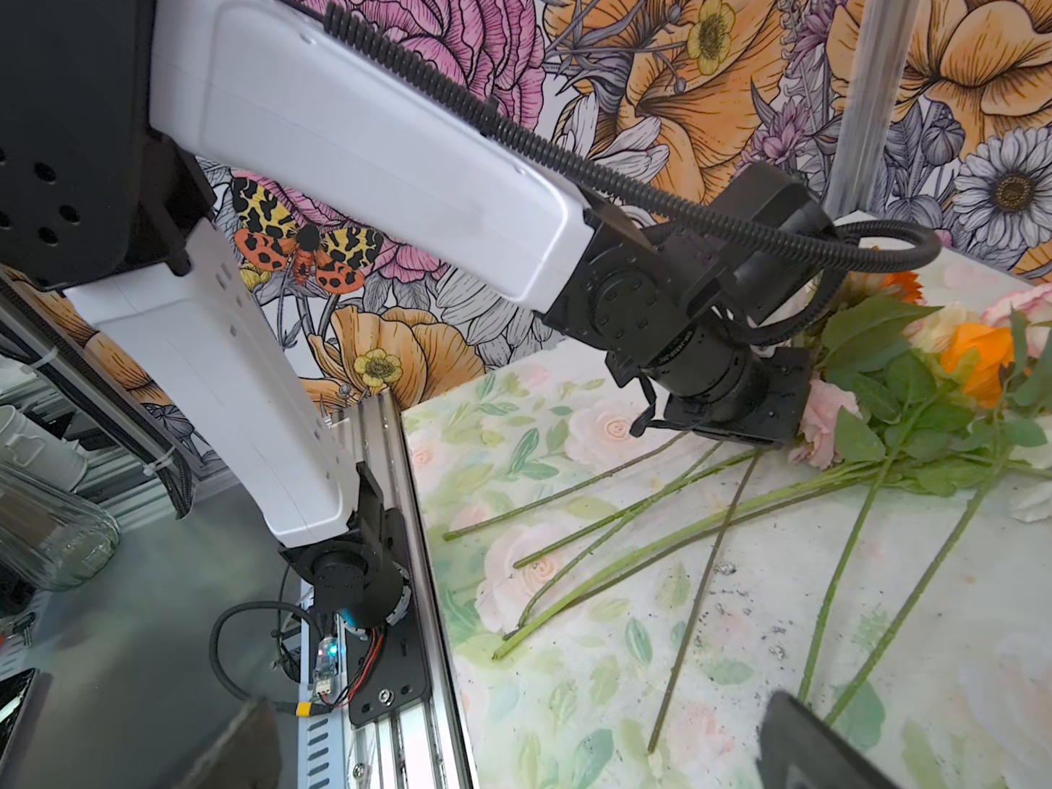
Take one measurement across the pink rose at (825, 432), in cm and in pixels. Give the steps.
Physical size ≈ 6.7 cm
Edges: (816, 465), (839, 388)
Size in the image = √((839 − 816)² + (465 − 388)²) = 80 px
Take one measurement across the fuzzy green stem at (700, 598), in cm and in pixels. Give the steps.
Physical size ≈ 24.6 cm
Edges: (647, 748), (749, 463)
Size in the image = √((749 − 647)² + (748 − 463)²) = 303 px
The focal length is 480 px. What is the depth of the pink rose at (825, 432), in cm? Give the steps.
Distance from the camera = focal length × physical size ÷ size in the image = 480 × 6.7 ÷ 80 = 40.2 cm
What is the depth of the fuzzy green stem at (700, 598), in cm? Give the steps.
Distance from the camera = focal length × physical size ÷ size in the image = 480 × 24.6 ÷ 303 = 39.0 cm
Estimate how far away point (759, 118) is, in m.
0.62
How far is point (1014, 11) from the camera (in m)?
0.49
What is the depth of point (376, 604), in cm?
41.0
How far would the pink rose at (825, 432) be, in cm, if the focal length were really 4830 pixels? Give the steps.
Distance from the camera = focal length × physical size ÷ size in the image = 4830 × 6.7 ÷ 80 = 404.5 cm
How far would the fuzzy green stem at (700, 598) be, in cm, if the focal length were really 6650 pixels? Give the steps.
Distance from the camera = focal length × physical size ÷ size in the image = 6650 × 24.6 ÷ 303 = 539.9 cm
